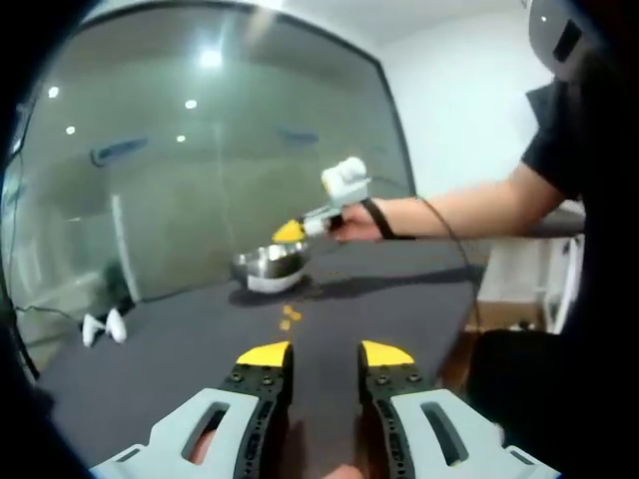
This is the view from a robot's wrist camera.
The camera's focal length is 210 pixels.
So which is further, point [236, 221] or the dark table seen at [180, 349]?
(A) point [236, 221] (B) the dark table seen at [180, 349]
A
Distance from camera to point [149, 296] minus distance to point [260, 272]: what is it?
(A) 0.083 meters (B) 0.138 meters
B
quick check: point [200, 356] or the stainless steel bowl seen at [270, 266] closer to cam?
(A) point [200, 356] (B) the stainless steel bowl seen at [270, 266]
A
How much distance lies between the dark table seen at [180, 349] and the stainless steel bowl seen at [270, 266], point to point?
(A) 0.357 meters (B) 0.148 meters (C) 0.230 meters (D) 0.095 meters
C
Let me know the depth of point [468, 179].
(A) 0.434 meters (B) 1.181 meters (C) 0.716 meters
B
